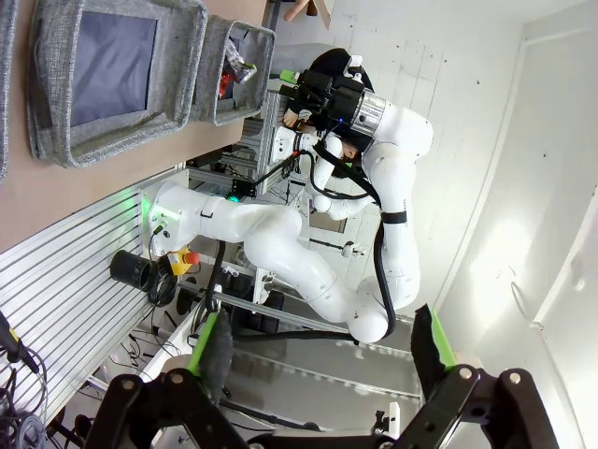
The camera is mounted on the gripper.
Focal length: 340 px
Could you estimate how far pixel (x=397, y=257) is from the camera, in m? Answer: around 0.682 meters
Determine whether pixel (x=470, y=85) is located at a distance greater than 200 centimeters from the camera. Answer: yes
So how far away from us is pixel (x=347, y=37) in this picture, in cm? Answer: around 314.2 centimeters
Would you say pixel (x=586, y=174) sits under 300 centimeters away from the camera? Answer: yes
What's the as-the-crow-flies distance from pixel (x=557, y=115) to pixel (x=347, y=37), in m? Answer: around 2.207 meters
